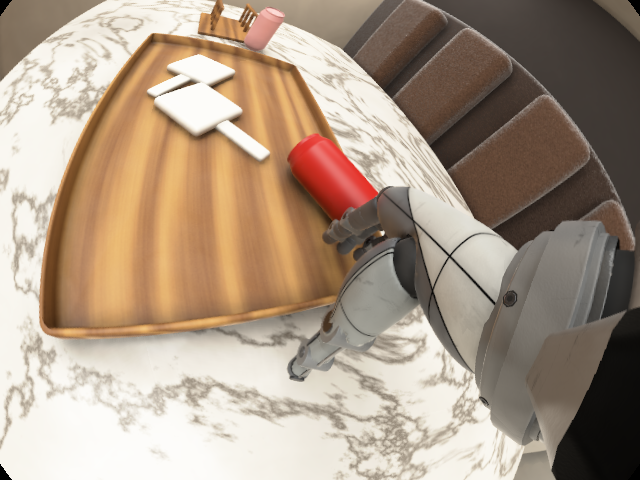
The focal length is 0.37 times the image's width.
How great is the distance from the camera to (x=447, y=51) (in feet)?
2.240

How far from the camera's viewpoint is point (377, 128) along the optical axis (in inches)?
22.42

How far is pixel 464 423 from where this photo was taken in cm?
24.7

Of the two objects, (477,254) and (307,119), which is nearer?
(477,254)

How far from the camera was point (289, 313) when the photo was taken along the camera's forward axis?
0.629 ft

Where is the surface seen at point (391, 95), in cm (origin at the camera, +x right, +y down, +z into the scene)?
(39.1, -79.0, 108.0)

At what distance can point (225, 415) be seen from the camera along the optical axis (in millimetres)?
130

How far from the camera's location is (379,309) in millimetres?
87

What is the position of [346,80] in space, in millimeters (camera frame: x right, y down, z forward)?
(93, -560, 692)

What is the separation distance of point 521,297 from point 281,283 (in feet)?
0.618

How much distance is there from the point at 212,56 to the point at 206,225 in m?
0.395

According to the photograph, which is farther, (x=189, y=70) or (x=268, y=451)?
(x=189, y=70)

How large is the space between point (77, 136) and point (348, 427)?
413 mm

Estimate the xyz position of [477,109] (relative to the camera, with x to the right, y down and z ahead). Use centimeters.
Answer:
(68.3, -56.6, 75.0)

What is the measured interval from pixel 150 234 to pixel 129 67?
0.295m

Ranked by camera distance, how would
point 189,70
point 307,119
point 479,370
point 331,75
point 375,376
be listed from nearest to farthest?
point 479,370
point 375,376
point 189,70
point 307,119
point 331,75

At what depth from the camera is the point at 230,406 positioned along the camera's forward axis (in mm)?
136

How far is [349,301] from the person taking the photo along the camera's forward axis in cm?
9.5

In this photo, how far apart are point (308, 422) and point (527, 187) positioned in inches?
35.37

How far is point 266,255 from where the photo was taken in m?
0.212

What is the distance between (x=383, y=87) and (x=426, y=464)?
57.48 inches

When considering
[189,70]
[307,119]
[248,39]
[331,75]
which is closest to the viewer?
[189,70]

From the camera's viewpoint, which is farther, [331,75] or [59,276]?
[331,75]
